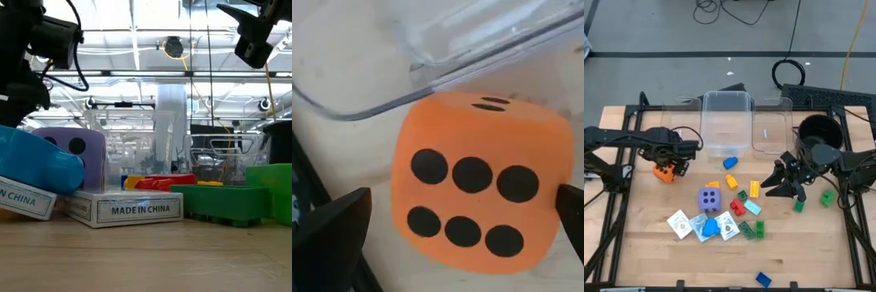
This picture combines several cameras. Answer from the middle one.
Lining my fingers up with the orange foam die at (481, 191) takes a sideways move of 0.3 in right.
